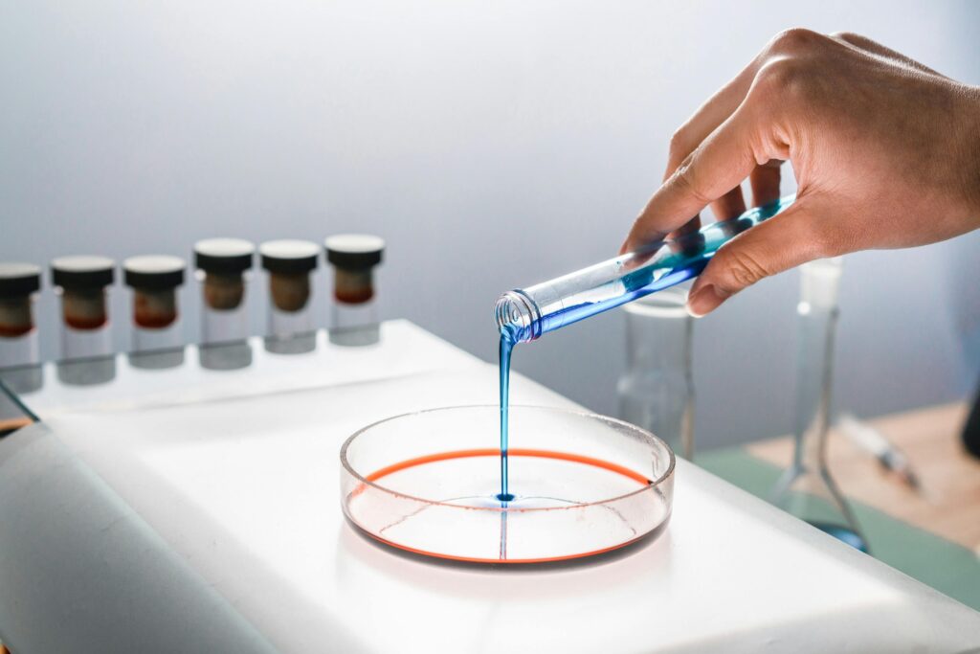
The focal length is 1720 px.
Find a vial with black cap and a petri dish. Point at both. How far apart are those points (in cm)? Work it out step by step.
Vial with black cap: at (290, 295), depth ≈ 66.5 cm
Petri dish: at (545, 484), depth ≈ 48.6 cm
Offset in the image plane ≈ 10.9 cm
Depth offset = 66.5 - 48.6 = 17.9 cm
Straight-line distance = √(offset in the image plane² + depth offset²) = √(10.9² + 17.9²) = 21.0 cm
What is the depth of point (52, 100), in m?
0.720
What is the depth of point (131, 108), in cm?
74.2
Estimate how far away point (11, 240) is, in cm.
72.7
